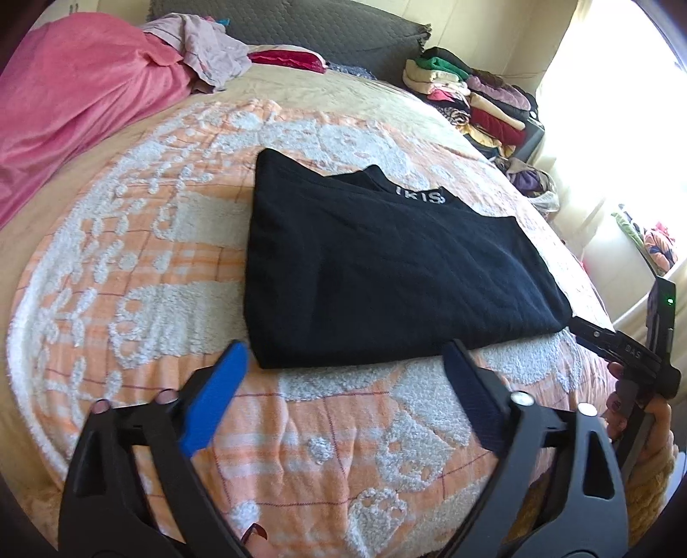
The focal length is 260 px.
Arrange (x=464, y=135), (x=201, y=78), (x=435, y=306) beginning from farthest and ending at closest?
(x=464, y=135) → (x=201, y=78) → (x=435, y=306)

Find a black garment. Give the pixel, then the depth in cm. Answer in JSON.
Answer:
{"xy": [386, 266], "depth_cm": 21.8}

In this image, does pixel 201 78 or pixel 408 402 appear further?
pixel 201 78

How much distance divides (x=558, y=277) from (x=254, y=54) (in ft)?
5.470

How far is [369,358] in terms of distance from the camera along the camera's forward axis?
173 mm

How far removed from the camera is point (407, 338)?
189 mm

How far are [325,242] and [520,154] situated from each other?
6.663ft

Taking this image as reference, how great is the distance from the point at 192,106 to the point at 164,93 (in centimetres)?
10.1

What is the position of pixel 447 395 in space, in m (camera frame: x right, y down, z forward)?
(0.083, 0.097, 0.184)

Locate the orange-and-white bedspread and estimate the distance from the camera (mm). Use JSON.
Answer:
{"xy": [128, 266], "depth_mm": 172}

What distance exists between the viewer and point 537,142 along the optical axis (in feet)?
4.593

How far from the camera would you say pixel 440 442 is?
6.28 inches

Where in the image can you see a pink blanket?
(72,99)

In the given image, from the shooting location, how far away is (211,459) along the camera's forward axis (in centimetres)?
11.1

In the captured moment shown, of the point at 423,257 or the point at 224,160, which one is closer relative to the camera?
the point at 423,257

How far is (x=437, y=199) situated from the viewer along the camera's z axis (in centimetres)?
36.1

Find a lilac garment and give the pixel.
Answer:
[206, 47]

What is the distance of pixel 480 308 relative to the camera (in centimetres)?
22.6

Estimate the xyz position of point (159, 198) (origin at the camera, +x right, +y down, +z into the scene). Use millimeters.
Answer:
(-200, -82, 228)

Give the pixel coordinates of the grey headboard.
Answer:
(335, 34)

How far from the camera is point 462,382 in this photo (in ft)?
0.297

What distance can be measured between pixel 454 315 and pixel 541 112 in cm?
232.2
